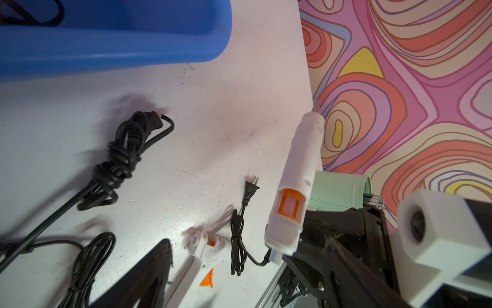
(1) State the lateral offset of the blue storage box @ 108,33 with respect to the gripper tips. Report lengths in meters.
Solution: left 0.075 m
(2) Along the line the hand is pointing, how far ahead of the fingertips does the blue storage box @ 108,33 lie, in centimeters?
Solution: roughly 4.8 cm
